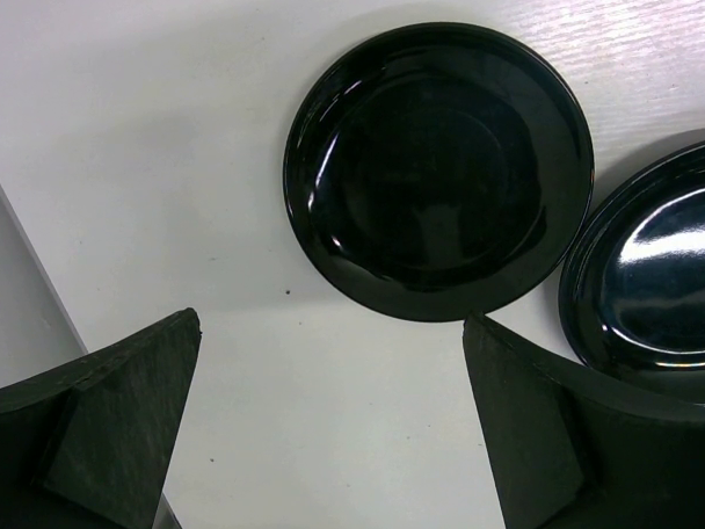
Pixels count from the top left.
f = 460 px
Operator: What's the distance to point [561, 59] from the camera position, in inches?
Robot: approx. 8.1 inches
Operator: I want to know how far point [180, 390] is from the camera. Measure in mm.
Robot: approx. 133 millimeters
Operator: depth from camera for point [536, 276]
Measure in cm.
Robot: approx. 23.8 centimeters
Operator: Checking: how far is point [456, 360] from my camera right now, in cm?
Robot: approx. 28.6 centimeters
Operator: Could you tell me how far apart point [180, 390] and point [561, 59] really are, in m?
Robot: approx. 0.210 meters
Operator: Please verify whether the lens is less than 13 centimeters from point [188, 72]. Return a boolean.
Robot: false
